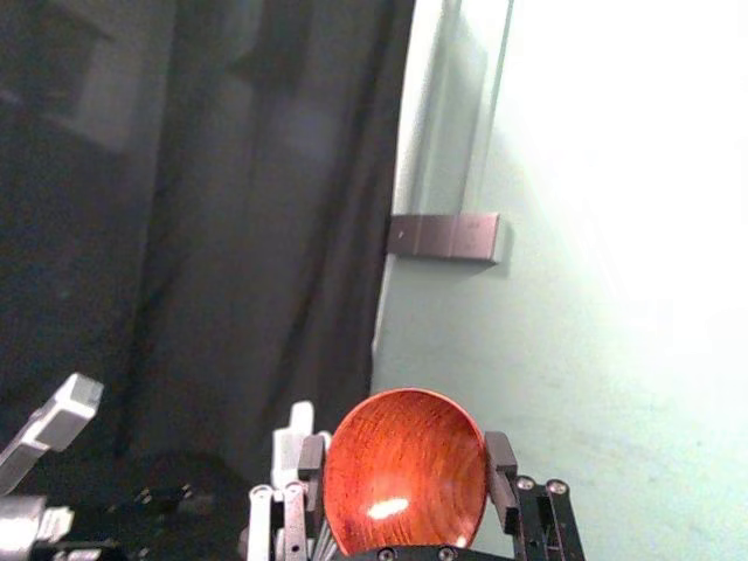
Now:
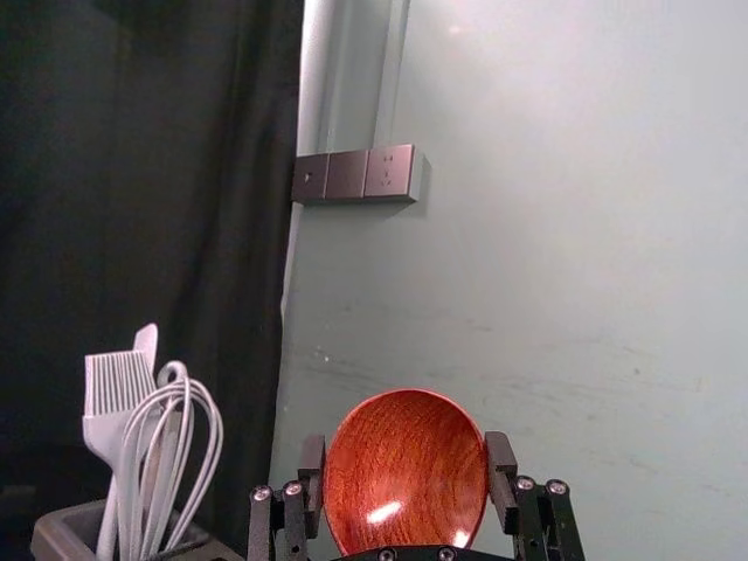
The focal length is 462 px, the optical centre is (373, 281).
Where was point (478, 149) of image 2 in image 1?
[558, 221]
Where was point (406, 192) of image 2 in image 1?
[489, 256]
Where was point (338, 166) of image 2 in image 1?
[429, 227]
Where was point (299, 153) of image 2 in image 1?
[395, 212]
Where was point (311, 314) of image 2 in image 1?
[398, 354]
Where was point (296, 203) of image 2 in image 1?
[390, 255]
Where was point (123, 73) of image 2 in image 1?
[258, 152]
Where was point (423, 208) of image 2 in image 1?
[505, 269]
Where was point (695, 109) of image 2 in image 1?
out of view
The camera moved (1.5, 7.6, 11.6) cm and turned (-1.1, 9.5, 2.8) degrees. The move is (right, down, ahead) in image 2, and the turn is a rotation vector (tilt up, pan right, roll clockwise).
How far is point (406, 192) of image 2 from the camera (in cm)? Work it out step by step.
Match in image 1: (489, 256)
Lens distortion: small
Without the rotation = (489, 256) rotated by (1.1, -9.5, -2.8) degrees = (409, 244)
Parallax in y = 244 - 192 = 52 px
Pixels from centre = 244 - 281 = -37 px
Depth = (focal length * move down - pixels from centre * move ahead) / parallax = (462 * 7.6 - (-37) * 11.6) / 52 = (3511.2 - (-429.2)) / 52 = 3940.4 / 52 = 75.8 cm
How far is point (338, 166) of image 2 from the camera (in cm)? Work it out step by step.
Match in image 1: (429, 227)
Lens distortion: small
Without the rotation = (429, 227) rotated by (1.1, -9.5, -2.8) degrees = (349, 218)
Parallax in y = 218 - 166 = 52 px
Pixels from centre = 218 - 281 = -63 px
Depth = (focal length * move down - pixels from centre * move ahead) / parallax = (462 * 7.6 - (-63) * 11.6) / 52 = (3511.2 - (-730.8)) / 52 = 4242 / 52 = 81.6 cm
